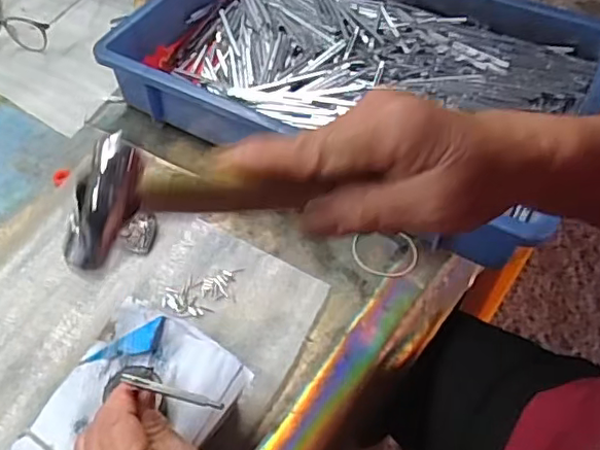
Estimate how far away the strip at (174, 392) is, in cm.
33.4
